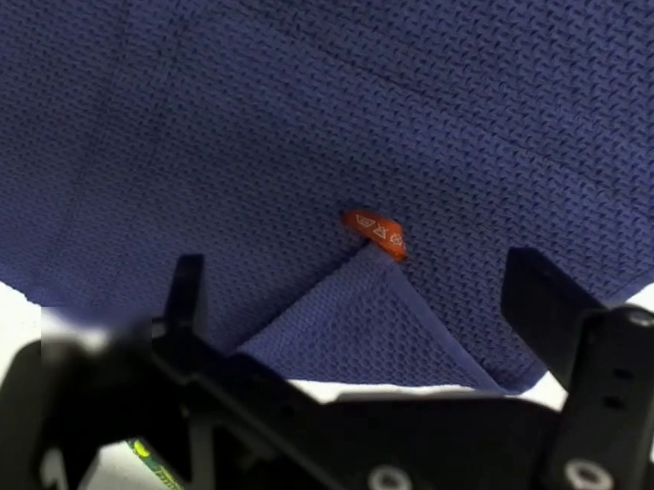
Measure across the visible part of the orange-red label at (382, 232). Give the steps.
Actual size ≈ 3.3 cm
Endpoints: (349, 209), (406, 249)
Apparent size = √((406 − 349)² + (249 − 209)²) = 70 px
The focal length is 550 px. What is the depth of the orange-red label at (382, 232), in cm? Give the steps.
Distance = focal length × actual size ÷ apparent size = 550 × 3.3 ÷ 70 = 25.9 cm
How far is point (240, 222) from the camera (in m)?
0.286
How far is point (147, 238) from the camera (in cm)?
30.9
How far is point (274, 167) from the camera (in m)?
0.264
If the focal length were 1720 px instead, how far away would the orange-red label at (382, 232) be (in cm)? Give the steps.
Distance = focal length × actual size ÷ apparent size = 1720 × 3.3 ÷ 70 = 81.1 cm
